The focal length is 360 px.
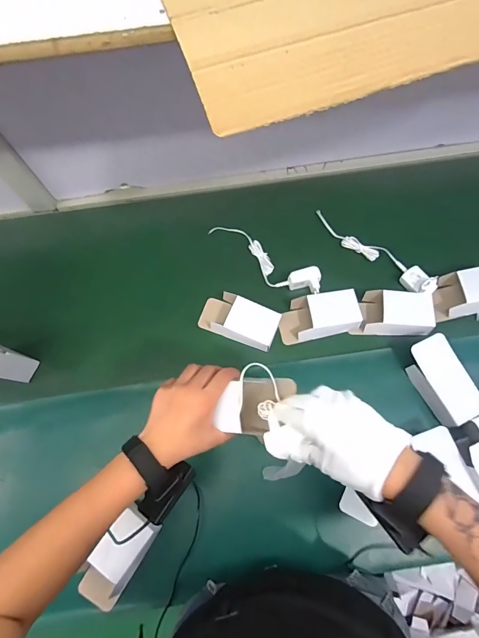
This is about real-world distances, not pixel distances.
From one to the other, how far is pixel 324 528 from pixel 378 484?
1.070 ft

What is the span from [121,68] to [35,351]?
0.536 m

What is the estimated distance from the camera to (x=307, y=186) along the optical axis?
2.559 ft

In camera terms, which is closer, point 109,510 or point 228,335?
point 109,510

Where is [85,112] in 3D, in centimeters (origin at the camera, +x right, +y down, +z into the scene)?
(-27.5, -36.9, 64.8)

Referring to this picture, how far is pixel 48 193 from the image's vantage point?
0.759m

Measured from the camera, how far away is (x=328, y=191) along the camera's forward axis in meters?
0.777

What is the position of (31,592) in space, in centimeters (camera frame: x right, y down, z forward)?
(-18.7, 24.7, 32.7)

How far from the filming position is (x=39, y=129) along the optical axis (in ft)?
2.073

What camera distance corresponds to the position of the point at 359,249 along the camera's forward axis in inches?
28.64

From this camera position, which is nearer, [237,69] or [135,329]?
[237,69]

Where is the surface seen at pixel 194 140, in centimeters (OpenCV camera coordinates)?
(-9.5, -37.3, 76.1)

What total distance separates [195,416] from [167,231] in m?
0.469

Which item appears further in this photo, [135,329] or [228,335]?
[135,329]

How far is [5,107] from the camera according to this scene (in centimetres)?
57.3

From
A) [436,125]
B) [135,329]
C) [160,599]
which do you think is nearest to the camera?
[160,599]

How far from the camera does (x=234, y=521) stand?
598 millimetres

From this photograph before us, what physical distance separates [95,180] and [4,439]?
53.0cm

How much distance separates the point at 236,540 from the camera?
1.941 feet

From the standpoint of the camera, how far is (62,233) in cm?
68.9

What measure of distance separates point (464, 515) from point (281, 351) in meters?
0.419

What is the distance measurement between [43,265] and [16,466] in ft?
1.202

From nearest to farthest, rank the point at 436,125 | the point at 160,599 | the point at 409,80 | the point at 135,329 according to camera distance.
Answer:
the point at 409,80 < the point at 160,599 < the point at 135,329 < the point at 436,125
